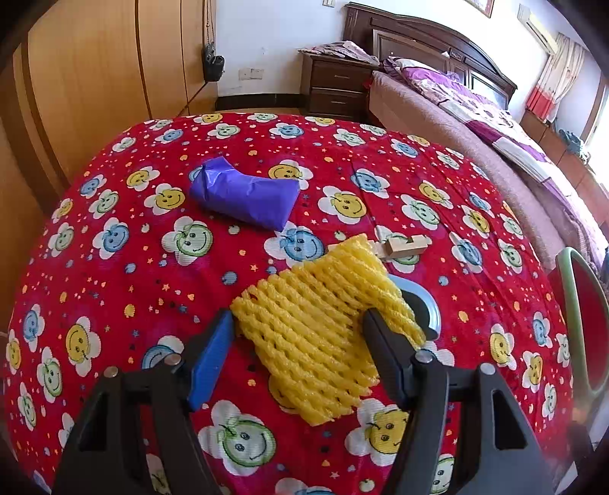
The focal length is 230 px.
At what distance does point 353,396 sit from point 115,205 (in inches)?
9.13

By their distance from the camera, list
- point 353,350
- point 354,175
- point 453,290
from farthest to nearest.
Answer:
point 354,175, point 453,290, point 353,350

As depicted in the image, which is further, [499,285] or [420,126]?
[420,126]

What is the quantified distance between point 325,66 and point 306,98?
0.915ft

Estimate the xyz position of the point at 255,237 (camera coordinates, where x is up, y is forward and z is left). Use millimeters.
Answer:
(9, 152, 30)

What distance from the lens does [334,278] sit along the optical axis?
0.111 metres

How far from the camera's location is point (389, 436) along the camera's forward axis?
0.283 feet

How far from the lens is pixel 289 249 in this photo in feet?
0.493

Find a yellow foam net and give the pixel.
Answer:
[316,335]

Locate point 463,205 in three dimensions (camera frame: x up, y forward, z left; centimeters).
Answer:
(4.9, 20.2, -17.1)

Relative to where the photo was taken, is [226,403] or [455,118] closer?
[226,403]

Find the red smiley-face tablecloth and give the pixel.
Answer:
[114, 289]

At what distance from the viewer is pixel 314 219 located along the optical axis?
0.169 m

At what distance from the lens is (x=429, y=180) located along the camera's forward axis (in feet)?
0.717

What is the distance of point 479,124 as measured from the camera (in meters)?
0.740

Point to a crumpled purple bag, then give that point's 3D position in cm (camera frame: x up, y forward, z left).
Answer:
[246,194], at (3.7, 14.6, 3.6)

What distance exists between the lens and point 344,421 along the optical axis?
9.2 centimetres

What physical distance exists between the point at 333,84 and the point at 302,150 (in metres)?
1.406

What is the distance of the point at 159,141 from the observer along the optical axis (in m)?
0.224

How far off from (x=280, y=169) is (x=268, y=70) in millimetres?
1710
